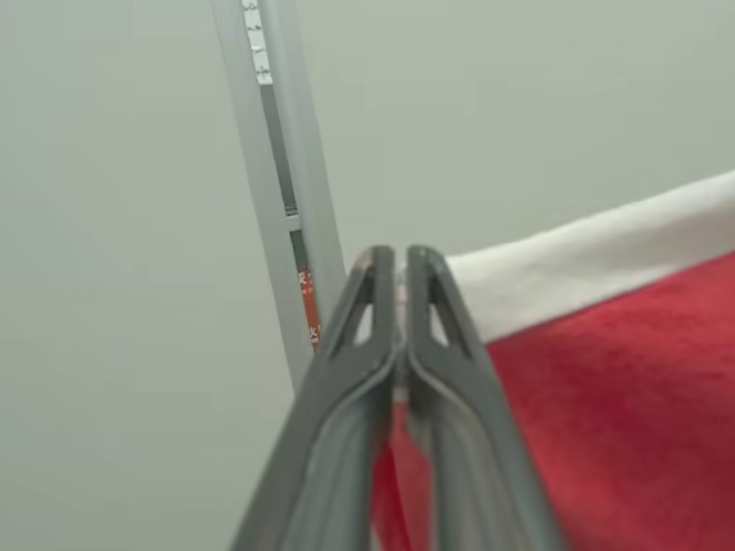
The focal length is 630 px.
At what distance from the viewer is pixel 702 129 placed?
95.4 cm

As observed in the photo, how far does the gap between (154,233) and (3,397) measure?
0.195m

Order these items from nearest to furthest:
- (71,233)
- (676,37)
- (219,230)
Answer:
(71,233)
(219,230)
(676,37)

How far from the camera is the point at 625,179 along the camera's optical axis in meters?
0.885

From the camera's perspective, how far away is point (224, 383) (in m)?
0.646

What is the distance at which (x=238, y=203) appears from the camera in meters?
0.651

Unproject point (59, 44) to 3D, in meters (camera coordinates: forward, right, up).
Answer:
(0.574, -0.286, 0.215)

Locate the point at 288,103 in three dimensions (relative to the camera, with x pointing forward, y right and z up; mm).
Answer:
(671, -84, 186)

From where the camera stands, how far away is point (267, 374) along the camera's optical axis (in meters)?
0.666

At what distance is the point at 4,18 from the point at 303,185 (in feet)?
1.044

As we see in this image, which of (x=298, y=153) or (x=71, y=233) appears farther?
(x=298, y=153)

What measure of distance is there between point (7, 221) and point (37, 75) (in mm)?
137

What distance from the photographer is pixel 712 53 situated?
3.163ft

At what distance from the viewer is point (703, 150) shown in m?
0.954

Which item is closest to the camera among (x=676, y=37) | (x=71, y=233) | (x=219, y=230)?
(x=71, y=233)

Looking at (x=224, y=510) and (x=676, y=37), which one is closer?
(x=224, y=510)

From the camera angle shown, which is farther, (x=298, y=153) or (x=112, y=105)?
(x=298, y=153)

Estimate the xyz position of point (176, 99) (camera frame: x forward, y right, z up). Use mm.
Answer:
(622, -190, 176)

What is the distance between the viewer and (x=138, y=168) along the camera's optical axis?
0.607 meters

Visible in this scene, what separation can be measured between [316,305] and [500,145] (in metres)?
0.316

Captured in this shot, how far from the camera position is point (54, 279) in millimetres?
578

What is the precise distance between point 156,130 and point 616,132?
0.622 metres
